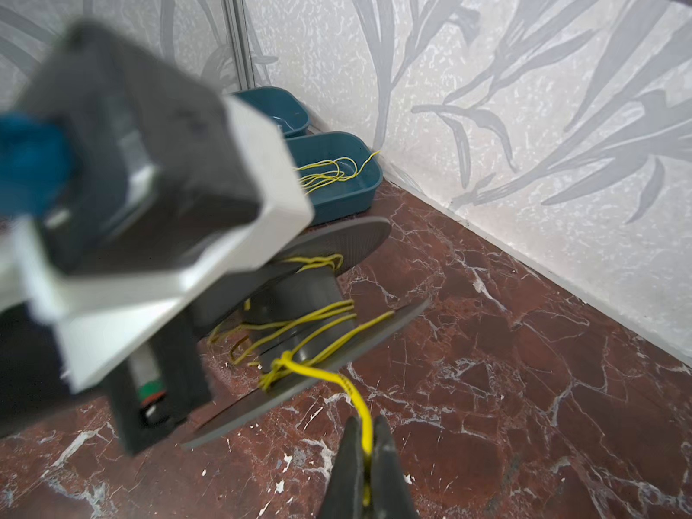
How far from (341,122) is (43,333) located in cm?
65.2

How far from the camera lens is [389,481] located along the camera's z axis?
6.5 centimetres

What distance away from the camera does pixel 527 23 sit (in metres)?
0.37

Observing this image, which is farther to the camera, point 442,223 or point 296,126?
point 296,126

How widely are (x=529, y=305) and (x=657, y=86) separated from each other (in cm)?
30.8

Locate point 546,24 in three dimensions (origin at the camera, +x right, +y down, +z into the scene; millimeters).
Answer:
(256, -281, 360)

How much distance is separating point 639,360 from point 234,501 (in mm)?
599

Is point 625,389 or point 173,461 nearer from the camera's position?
point 173,461

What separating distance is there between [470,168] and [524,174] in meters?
0.09

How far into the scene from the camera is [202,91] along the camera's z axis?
60 millimetres

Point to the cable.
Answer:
[353, 390]

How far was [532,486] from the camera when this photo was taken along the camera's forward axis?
33.5 centimetres

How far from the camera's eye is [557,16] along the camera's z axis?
1.146ft

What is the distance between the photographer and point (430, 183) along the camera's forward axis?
23.78 inches

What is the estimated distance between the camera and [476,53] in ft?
1.40

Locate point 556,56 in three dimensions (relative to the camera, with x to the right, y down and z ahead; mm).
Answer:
(277, -250, 370)

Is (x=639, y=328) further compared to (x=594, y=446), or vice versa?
(x=639, y=328)

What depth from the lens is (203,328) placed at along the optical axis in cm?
11.8
